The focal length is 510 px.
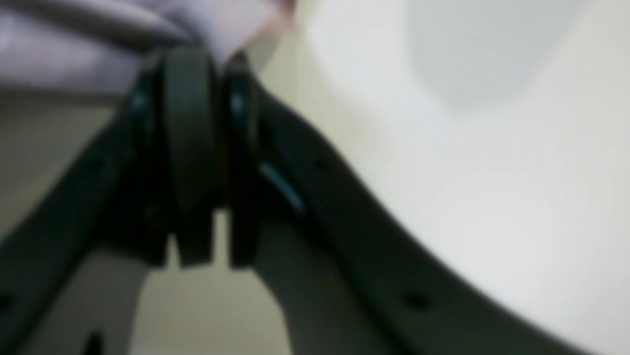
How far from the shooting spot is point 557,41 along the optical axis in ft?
0.998

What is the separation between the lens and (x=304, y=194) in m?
0.079

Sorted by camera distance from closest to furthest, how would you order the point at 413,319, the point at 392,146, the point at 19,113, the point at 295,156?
the point at 413,319
the point at 295,156
the point at 19,113
the point at 392,146

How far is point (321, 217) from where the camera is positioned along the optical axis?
0.243ft

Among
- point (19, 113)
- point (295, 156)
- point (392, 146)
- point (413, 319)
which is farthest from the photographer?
point (392, 146)

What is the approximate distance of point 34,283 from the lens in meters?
0.057

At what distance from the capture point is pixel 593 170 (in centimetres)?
29.3

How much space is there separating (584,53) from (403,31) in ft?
0.337

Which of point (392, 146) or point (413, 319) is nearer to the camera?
point (413, 319)

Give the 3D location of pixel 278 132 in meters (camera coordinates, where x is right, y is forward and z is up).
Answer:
(-0.007, 0.090, 0.008)

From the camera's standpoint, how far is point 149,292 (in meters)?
0.214

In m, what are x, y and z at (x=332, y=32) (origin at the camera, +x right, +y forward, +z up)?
(0.008, 0.266, 0.075)

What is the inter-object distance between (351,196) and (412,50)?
21.5 cm

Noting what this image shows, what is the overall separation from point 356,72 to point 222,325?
0.137m

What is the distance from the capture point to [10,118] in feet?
0.639

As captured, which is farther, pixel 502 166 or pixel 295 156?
pixel 502 166

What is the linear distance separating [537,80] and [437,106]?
6.1 centimetres

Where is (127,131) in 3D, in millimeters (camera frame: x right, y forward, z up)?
(-34, 88, 8)

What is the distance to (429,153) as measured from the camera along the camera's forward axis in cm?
26.8

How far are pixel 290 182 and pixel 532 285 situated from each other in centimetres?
21.8

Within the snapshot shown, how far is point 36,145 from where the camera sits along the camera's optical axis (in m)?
0.196

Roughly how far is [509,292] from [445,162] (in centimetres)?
6.5
